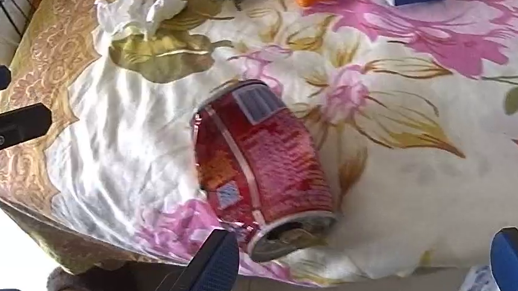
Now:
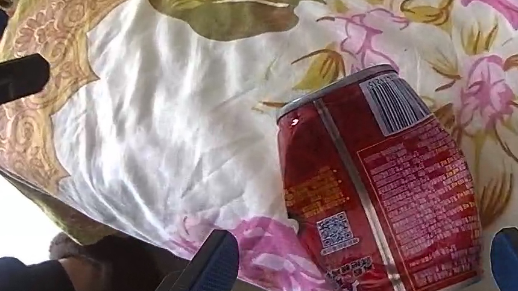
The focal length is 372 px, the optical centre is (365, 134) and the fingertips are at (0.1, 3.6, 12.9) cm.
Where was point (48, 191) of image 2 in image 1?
[43, 212]
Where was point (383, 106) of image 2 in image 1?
[248, 104]
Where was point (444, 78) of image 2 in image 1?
[315, 87]
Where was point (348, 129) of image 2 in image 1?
[230, 123]
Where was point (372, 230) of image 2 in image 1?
[250, 188]
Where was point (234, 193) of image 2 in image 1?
[172, 185]
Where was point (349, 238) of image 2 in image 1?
[236, 196]
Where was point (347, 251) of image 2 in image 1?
[234, 204]
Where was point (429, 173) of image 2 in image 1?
[287, 147]
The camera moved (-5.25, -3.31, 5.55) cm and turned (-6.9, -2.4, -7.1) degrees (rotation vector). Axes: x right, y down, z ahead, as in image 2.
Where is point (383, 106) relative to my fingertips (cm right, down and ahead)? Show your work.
In image 1: (248, 104)
Lens distortion: small
Corrected for the turn = (248, 104) rotated by (6.9, 2.4, 7.1) degrees = (270, 45)
Disparity in x = 270 - 383 = -113 px
Pixels from centre = 270 - 365 = -95 px
Depth = (focal length · move right - pixels from centre · move ahead) / disparity = (372 · (-5.25) - (-95) · 5.55) / (-113) = (-1953 - (-527.25)) / (-113) = -1425.75 / (-113) = 12.6 cm
Right of the camera = (x - centre x) · depth / focal length = (383 - 365) · 12.6 / 372 = 0.6 cm
Down from the camera = (y - centre y) · depth / focal length = (106 - 134) · 12.6 / 372 = -0.9 cm
From the fingertips = (right, down, depth) - fingertips = (0.6, -0.9, 12.6) - (0.1, 3.6, 12.9) = (0.5, -4.5, -0.3) cm
If I closed now, would that point be between the fingertips? no
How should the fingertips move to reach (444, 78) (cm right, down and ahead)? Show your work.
In image 1: (315, 87)
Lens distortion: small
Corrected for the turn = (315, 87) rotated by (6.9, 2.4, 7.1) degrees = (339, 36)
Disparity in x = 339 - 444 = -105 px
Pixels from centre = 339 - 365 = -26 px
Depth = (focal length · move right - pixels from centre · move ahead) / disparity = (372 · (-5.25) - (-26) · 5.55) / (-105) = (-1953 - (-144.3)) / (-105) = -1808.7 / (-105) = 17.2 cm
Right of the camera = (x - centre x) · depth / focal length = (444 - 365) · 17.2 / 372 = 3.7 cm
Down from the camera = (y - centre y) · depth / focal length = (78 - 134) · 17.2 / 372 = -2.6 cm
From the fingertips = (right, down, depth) - fingertips = (3.7, -2.6, 17.2) - (0.1, 3.6, 12.9) = (3.6, -6.2, 4.3) cm
If I closed now, would that point be between the fingertips? no
